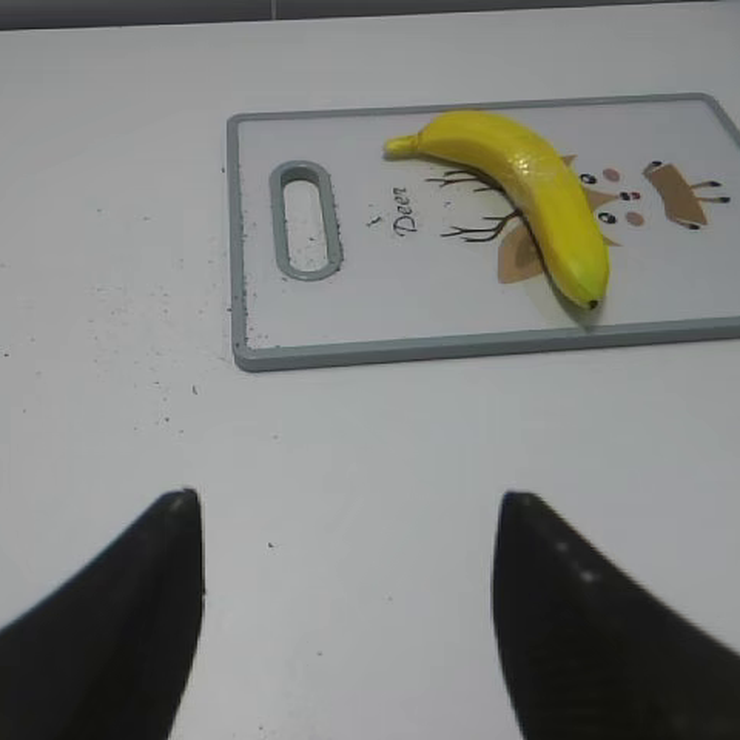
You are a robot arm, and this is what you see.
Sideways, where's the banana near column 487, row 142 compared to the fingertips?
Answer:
The side offset from the fingertips to the banana near column 487, row 142 works out to 9.3 cm right.
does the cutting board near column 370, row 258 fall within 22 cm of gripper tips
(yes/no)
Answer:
No.
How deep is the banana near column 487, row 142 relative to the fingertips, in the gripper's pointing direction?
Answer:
Projected onto the approach axis, the distance from the fingertips to the banana near column 487, row 142 comes to 39.9 cm.
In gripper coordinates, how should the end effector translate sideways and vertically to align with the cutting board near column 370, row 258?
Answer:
The sideways and vertical offset from the gripper's axis to the cutting board near column 370, row 258 is 1.7 cm right and 3.8 cm down.
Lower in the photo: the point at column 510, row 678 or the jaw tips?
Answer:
In the photo, the point at column 510, row 678 appears lower than the jaw tips.
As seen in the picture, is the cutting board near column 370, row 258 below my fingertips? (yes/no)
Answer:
No.
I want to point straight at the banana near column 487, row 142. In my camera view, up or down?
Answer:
For the fingers to point right at the banana near column 487, row 142, the wrist-cam view says move up.
